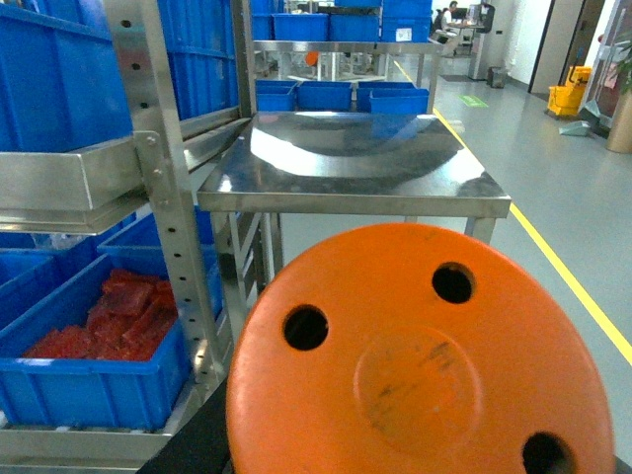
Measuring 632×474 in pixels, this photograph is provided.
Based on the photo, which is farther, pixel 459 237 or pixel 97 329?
pixel 97 329

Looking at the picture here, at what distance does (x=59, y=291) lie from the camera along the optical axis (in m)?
0.926

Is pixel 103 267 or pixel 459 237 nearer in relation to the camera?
pixel 459 237

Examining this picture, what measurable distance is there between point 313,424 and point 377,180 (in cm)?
69.5

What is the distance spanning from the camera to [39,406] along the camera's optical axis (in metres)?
0.739

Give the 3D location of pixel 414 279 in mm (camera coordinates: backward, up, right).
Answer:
(-81, -7, 18)

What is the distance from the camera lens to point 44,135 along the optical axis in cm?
51.2

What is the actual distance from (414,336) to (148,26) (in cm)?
56.2

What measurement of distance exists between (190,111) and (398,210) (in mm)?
546

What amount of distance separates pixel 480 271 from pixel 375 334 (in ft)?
0.082

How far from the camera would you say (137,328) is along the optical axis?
92.0cm

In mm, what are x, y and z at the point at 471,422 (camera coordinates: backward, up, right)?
(-68, -30, 25)

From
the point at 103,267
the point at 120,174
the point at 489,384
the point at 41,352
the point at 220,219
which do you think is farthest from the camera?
the point at 103,267

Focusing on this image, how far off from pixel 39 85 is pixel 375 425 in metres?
0.613

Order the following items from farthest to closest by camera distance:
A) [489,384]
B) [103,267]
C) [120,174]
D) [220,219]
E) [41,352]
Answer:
[103,267]
[41,352]
[220,219]
[120,174]
[489,384]

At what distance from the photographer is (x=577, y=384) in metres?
0.070

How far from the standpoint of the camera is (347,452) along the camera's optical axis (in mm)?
66

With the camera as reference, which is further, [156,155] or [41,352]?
[41,352]

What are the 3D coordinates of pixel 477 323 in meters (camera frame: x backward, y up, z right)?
(-0.076, -0.015, 0.029)

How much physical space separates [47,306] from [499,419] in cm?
104.5

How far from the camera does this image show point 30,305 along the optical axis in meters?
1.021

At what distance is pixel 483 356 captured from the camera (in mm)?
73

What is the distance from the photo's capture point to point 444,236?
3.34 inches
